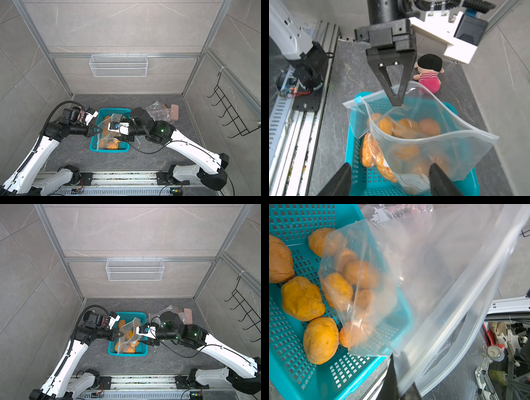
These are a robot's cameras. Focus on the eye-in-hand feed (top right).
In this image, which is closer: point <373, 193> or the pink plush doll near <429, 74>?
point <373, 193>
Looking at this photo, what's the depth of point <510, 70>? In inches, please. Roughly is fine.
23 in
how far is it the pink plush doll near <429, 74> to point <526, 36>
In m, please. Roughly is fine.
0.41 m
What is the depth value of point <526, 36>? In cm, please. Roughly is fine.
55 cm
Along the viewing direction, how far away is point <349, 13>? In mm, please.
551 mm
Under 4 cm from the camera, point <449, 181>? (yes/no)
no
